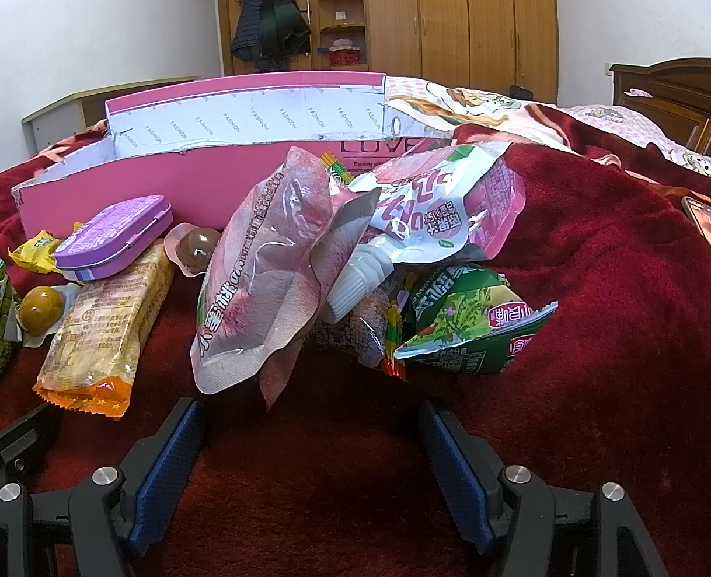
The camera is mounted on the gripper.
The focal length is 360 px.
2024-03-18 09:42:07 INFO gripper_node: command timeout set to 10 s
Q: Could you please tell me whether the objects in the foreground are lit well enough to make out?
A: Yes, the foreground objects are lit well enough to make out clearly.
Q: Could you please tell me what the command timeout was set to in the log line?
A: 10 s
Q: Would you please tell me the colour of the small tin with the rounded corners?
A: Purple
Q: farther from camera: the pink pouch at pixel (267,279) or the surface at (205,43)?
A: The surface at (205,43)
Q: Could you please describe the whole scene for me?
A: Several colourful packets and pouches, along with a small tin, lie on a dark red fuzzy blanket in front of an open pink box. Two dark gripper jaws with blue pads reach in from the bottom of the view. Wooden cupboards, a wooden headboard and patterned bedding can be seen behind.
